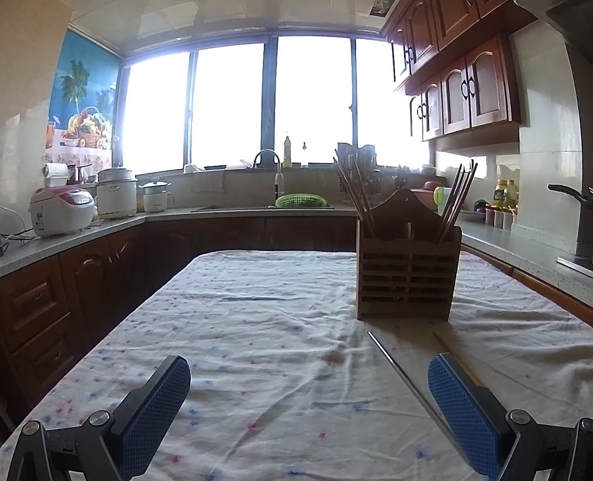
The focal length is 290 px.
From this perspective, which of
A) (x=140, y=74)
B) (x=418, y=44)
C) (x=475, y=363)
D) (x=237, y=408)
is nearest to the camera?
(x=237, y=408)

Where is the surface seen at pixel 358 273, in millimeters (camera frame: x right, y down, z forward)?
(83, 44, 382)

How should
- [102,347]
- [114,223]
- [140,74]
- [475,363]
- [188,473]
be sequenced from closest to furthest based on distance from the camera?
[188,473], [475,363], [102,347], [114,223], [140,74]

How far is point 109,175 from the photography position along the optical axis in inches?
54.50

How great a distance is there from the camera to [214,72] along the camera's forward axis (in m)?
2.030

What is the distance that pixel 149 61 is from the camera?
196.6cm

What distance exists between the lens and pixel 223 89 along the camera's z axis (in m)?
2.061

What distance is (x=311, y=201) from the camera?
158.4 centimetres

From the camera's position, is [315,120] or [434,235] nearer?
[434,235]

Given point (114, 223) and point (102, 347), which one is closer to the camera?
point (102, 347)

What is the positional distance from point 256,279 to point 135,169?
2163 mm

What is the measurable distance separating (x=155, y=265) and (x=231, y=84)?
151.3cm

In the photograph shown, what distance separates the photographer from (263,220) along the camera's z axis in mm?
1492

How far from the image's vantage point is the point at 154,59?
6.437 ft

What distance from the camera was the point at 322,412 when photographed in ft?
0.701

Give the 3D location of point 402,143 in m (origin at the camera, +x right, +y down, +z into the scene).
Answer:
(0.822, -0.783, 2.106)

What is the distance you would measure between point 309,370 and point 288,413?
6.5 centimetres

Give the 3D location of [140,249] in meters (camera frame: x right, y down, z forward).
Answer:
(-0.858, 0.031, 1.432)

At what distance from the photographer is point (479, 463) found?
0.050m

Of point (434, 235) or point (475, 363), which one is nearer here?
point (475, 363)

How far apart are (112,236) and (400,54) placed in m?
2.111

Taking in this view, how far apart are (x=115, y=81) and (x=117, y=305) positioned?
197.8 centimetres

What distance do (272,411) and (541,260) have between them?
2.290 ft
